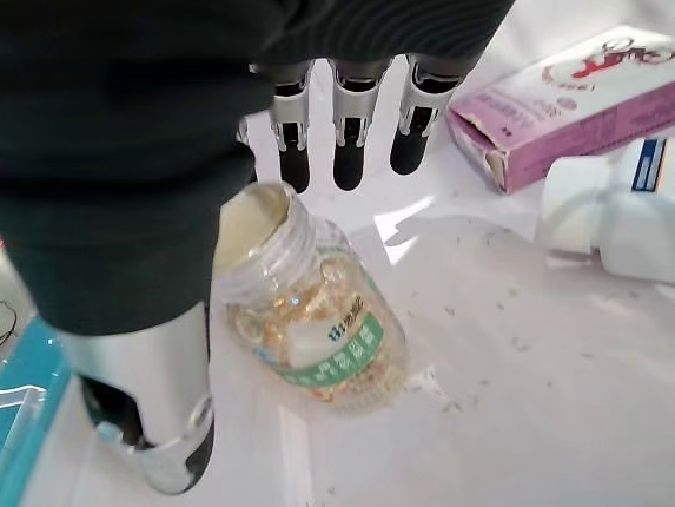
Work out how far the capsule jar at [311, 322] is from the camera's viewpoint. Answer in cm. 11.6 cm or so.
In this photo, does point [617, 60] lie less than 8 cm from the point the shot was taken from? no
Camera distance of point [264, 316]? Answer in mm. I'd say 113 mm.
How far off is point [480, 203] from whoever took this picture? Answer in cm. About 19.3 cm from the camera.
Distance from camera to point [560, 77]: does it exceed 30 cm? no
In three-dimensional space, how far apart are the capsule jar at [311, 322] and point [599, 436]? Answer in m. It comes to 0.095 m.
